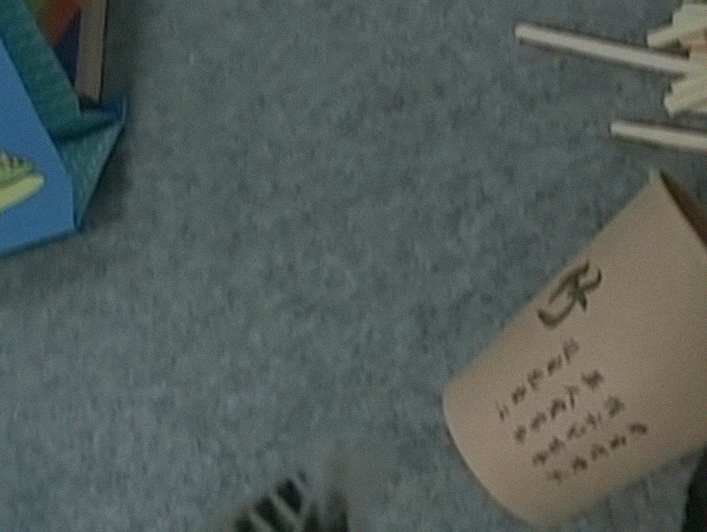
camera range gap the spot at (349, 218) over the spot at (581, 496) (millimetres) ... 130
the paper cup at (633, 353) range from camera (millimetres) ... 219
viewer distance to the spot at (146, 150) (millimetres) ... 462
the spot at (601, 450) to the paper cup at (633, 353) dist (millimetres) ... 29
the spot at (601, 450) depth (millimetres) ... 231
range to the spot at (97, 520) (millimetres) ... 396
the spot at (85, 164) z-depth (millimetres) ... 455
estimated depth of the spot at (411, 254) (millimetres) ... 348
